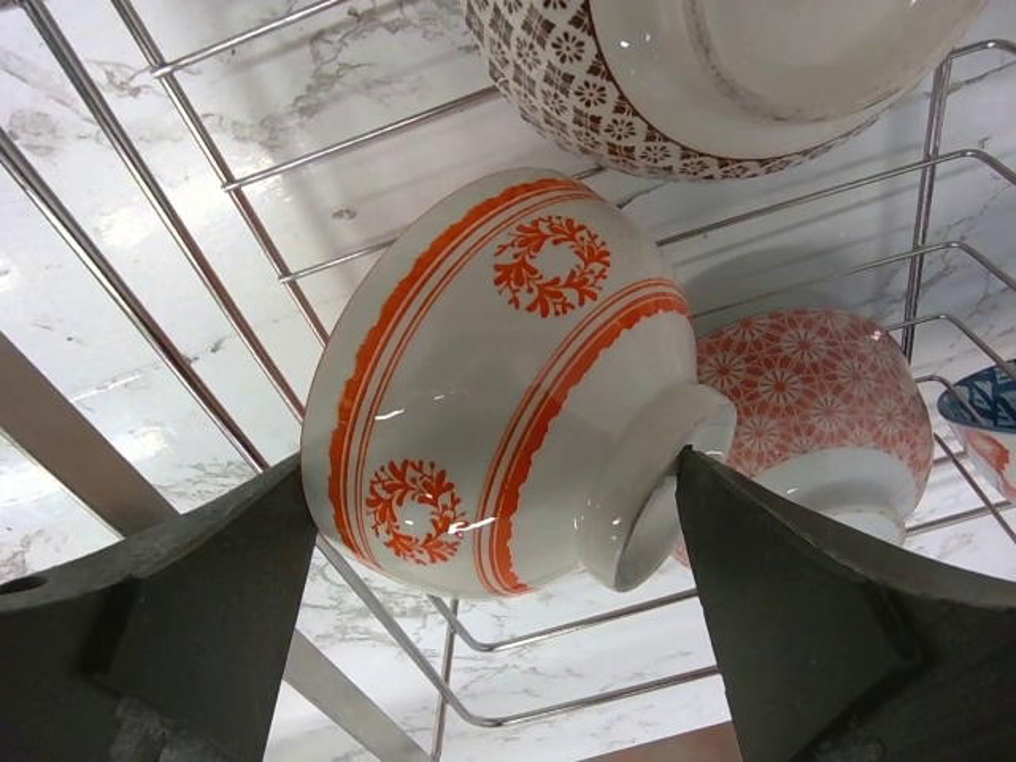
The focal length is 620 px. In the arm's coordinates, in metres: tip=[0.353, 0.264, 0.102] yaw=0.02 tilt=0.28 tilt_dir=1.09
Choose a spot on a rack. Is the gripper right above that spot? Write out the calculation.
Rack: pixel (311, 673)
Spot straight below the gripper: (497, 469)
Offset right in the picture: about -0.051 m
Offset up in the picture: about -0.050 m
Picture right, in the arm's axes = (cos(yaw), sin(yaw)) = (cos(0.02), sin(0.02)) = (1.000, 0.020)
Picture up, in the arm's axes = (-sin(yaw), cos(yaw)) = (-0.020, 1.000)
Move = offset right * picture right + offset up * picture up = -0.051 * (1.000, 0.020) + (-0.050) * (-0.020, 1.000) = (-0.050, -0.051) m
Goal = tip + move = (0.353, 0.264) + (-0.050, -0.051) = (0.303, 0.213) m
Distance to move = sqrt((-0.050)^2 + (-0.051)^2) = 0.071 m
Lined up (within 0.02 m)? 0.071 >= 0.02, so no
